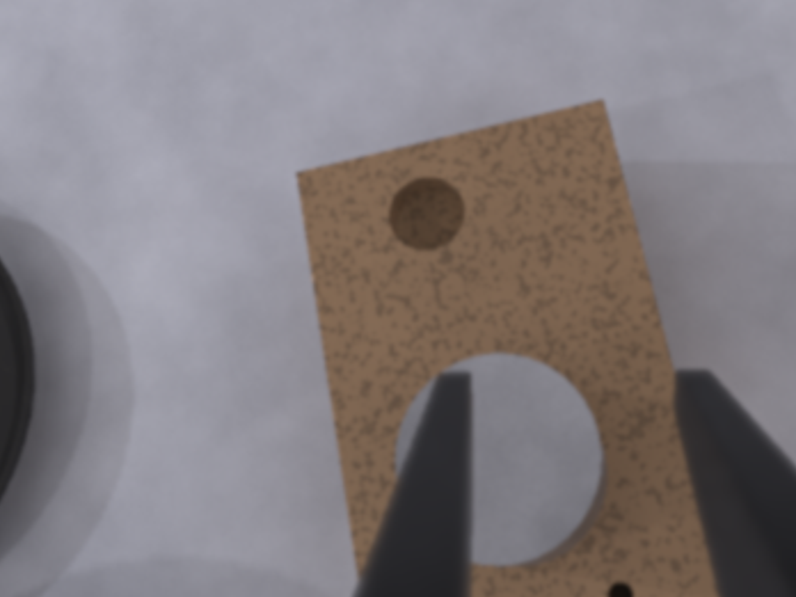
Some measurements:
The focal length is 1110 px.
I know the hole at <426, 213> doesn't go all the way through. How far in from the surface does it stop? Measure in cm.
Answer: About 1.2 centimeters
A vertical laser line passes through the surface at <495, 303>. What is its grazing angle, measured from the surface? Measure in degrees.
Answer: About 90°
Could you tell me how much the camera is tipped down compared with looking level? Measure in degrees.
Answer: About 72°
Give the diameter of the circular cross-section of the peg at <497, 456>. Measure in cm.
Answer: About 4.6 centimeters
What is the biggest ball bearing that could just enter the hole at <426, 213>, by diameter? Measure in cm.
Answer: About 2.2 centimeters
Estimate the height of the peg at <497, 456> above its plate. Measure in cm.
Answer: About 4.6 centimeters
